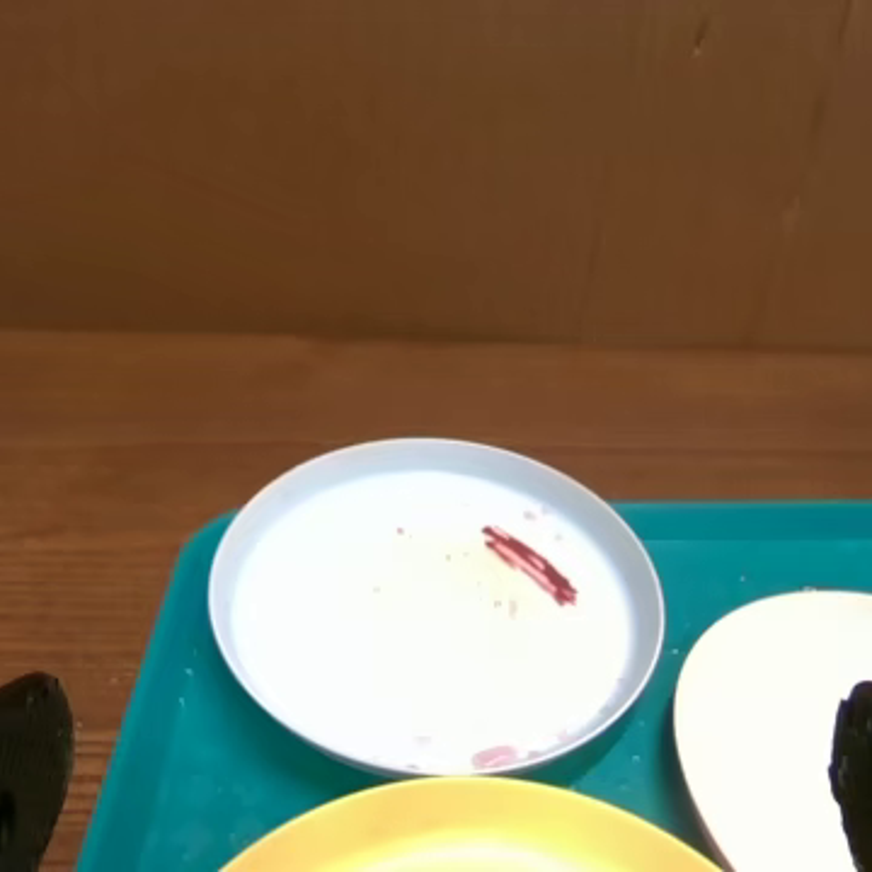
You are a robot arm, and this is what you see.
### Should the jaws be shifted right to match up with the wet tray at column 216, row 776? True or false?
False

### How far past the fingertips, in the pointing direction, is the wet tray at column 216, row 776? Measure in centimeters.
Approx. 12 centimeters.

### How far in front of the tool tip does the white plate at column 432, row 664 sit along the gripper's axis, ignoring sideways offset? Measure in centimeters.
About 17 centimeters along the axis.

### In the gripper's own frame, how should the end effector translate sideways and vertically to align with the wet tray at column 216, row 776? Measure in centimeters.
The sideways and vertical offset from the gripper's axis to the wet tray at column 216, row 776 is 8 centimeters left and 15 centimeters down.

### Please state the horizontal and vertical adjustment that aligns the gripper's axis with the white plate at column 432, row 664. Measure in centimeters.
Move the gripper 1 centimeter to the left and 15 centimeters down.

